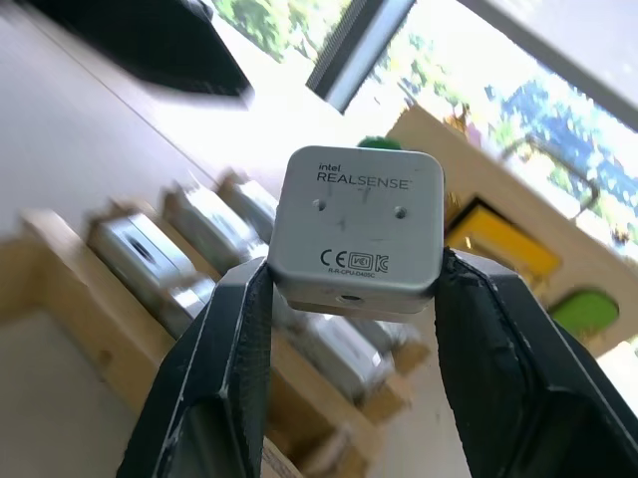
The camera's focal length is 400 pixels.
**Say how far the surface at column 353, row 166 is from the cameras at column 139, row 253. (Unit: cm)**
About 10.7 centimetres, straight-line.

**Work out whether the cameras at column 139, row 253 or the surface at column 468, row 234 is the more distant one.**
The surface at column 468, row 234 is the more distant one.

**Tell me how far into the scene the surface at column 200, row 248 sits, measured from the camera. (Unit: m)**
Its depth is about 0.193 metres.

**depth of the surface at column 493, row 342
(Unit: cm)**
Roughly 6.4 centimetres.

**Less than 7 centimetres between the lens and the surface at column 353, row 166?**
no

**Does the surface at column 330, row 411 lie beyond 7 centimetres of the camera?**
yes

